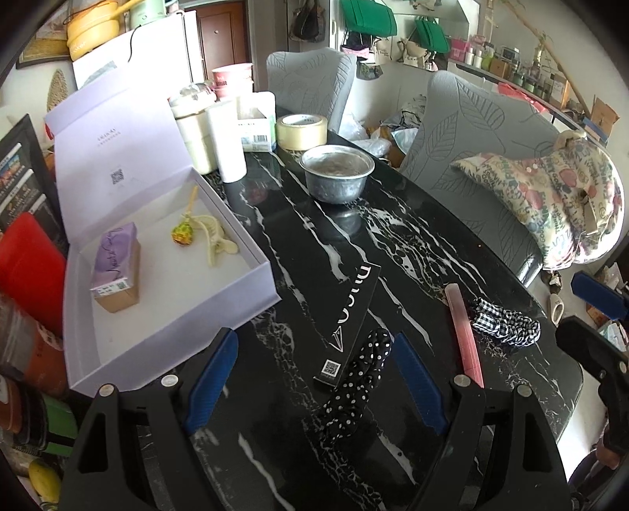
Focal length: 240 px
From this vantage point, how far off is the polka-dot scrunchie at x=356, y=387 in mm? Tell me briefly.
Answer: Approximately 159 mm.
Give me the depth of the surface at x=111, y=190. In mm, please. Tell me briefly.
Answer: Around 235 mm.
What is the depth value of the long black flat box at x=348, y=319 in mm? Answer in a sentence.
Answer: It's roughly 189 mm from the lens.
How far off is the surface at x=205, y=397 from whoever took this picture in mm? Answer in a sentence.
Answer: The depth is 71 mm.
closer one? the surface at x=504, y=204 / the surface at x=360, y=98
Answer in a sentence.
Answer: The surface at x=504, y=204 is nearer the lens.
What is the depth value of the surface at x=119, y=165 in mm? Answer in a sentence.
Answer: It's about 238 mm away.
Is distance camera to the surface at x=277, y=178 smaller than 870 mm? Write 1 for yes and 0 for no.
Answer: 1
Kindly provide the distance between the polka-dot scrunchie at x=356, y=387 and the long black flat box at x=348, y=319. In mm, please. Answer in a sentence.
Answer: That's roughly 55 mm.
